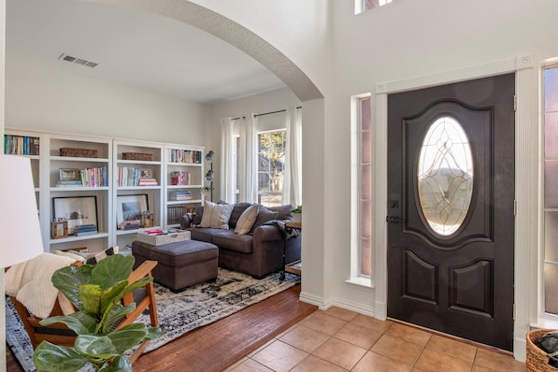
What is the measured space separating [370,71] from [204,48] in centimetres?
207

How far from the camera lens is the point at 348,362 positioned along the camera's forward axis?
2.08 m

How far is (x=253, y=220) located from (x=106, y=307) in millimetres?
3119

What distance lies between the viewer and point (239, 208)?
4926 mm

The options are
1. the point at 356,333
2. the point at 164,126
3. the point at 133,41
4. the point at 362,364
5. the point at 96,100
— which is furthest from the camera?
the point at 164,126

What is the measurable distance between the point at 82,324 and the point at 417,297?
8.12ft

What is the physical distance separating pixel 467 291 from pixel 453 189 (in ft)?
2.67

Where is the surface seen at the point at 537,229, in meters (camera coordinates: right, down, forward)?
(1.82, 0.31, 2.06)

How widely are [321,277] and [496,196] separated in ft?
5.51

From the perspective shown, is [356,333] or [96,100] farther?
[96,100]

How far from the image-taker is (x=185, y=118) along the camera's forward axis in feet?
19.7

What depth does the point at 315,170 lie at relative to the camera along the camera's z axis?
306cm

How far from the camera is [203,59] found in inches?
157

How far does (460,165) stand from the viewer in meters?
2.39

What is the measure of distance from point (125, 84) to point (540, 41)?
213 inches

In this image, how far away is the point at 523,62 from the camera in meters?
2.08

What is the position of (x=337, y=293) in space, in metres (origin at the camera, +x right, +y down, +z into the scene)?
(0.61, 1.12, 3.04)

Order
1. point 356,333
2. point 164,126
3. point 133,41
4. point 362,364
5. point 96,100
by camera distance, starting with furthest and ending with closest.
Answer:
point 164,126 → point 96,100 → point 133,41 → point 356,333 → point 362,364

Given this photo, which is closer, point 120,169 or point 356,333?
point 356,333

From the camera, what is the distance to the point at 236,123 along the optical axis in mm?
5880

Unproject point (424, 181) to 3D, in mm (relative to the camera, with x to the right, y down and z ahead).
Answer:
(1264, -36, 2547)

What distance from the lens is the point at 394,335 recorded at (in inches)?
96.0
